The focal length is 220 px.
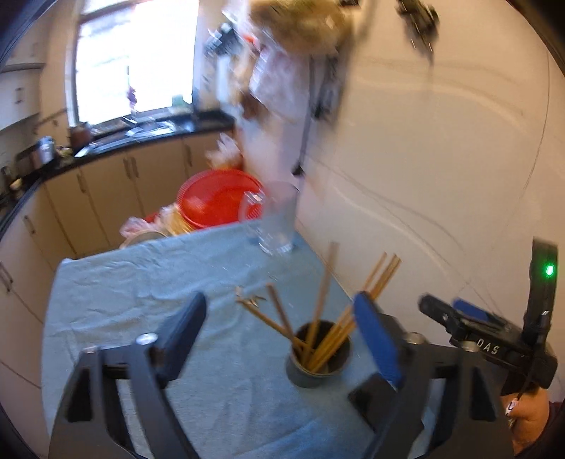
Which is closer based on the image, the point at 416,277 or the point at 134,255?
the point at 416,277

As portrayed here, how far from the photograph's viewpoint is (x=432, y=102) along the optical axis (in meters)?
0.250

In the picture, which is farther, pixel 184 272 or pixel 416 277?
pixel 184 272

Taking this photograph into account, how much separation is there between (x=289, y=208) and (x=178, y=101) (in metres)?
1.671

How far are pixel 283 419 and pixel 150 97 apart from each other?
6.838ft

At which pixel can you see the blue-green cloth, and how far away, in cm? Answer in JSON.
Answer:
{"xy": [141, 282], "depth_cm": 39.2}

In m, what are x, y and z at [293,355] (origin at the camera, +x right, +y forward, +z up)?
(0.016, 0.237, -0.146)

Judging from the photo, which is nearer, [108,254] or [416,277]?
[416,277]

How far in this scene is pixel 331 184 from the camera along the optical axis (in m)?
0.580

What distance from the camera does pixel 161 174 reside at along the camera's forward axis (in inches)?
48.01

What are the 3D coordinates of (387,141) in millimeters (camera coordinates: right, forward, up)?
(219, 374, 193)

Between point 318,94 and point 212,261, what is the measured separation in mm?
508

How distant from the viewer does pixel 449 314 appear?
0.132 metres

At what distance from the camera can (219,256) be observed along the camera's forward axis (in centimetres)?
48.3

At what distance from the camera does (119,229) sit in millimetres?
1271

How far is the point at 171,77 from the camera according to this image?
1275 millimetres

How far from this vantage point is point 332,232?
2.060 feet

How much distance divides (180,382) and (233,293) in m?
0.205
